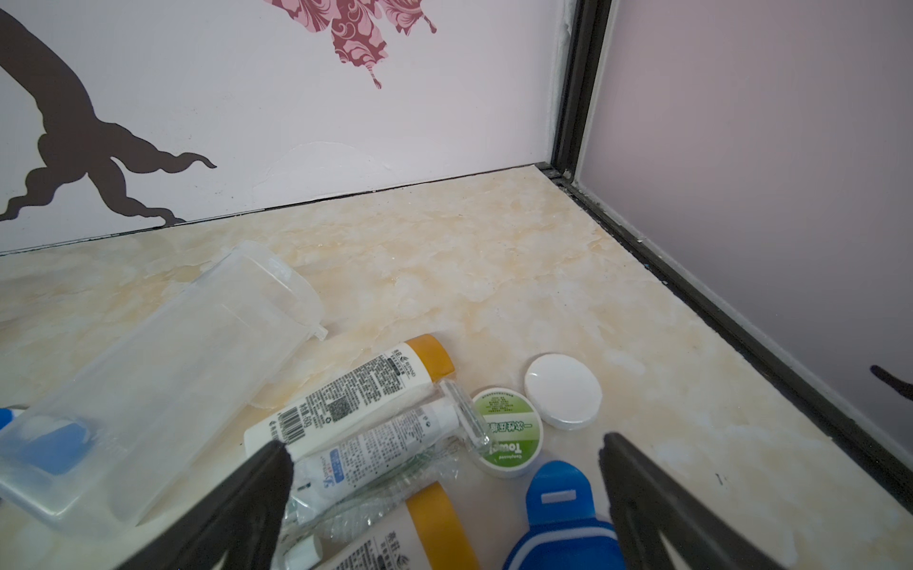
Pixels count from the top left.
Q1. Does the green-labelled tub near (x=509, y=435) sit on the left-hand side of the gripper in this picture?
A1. no

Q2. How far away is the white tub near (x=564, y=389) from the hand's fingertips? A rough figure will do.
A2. about 13 cm

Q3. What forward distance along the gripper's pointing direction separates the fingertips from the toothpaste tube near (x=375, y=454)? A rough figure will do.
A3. about 4 cm

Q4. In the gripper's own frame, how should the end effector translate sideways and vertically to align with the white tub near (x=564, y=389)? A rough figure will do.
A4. right by 7 cm, then down by 6 cm

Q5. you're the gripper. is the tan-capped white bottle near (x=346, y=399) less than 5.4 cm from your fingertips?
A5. no

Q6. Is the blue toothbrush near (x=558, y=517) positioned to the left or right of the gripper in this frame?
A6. right

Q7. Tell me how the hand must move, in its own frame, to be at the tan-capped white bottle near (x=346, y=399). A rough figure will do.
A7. left by 6 cm, then down by 6 cm, then forward by 7 cm

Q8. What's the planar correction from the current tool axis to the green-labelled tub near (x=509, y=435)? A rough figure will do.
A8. right by 4 cm, then down by 7 cm

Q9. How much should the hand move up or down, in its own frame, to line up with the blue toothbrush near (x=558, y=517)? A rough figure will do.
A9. down by 8 cm

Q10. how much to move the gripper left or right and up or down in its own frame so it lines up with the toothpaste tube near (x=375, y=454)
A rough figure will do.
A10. left by 4 cm, then down by 6 cm

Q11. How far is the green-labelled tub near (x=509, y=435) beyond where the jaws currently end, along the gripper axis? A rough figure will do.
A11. about 6 cm

